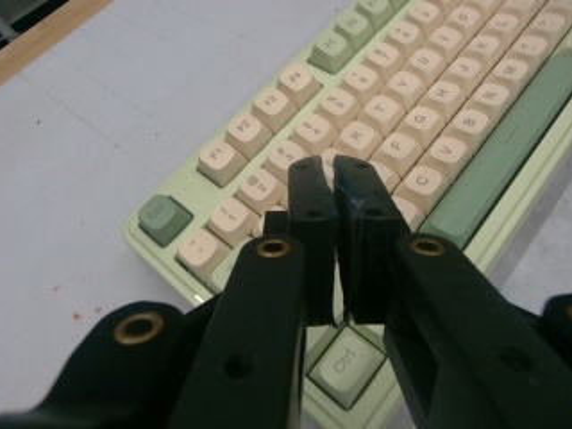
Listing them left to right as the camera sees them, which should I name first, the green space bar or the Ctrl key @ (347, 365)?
The Ctrl key

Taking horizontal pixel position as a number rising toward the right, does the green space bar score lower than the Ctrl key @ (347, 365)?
No

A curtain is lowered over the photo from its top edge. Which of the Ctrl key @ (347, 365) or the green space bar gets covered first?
The green space bar

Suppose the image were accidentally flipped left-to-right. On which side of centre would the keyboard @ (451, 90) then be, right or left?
Left

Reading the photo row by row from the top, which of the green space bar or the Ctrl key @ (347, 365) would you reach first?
The green space bar

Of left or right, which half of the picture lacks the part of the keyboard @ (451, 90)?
Left

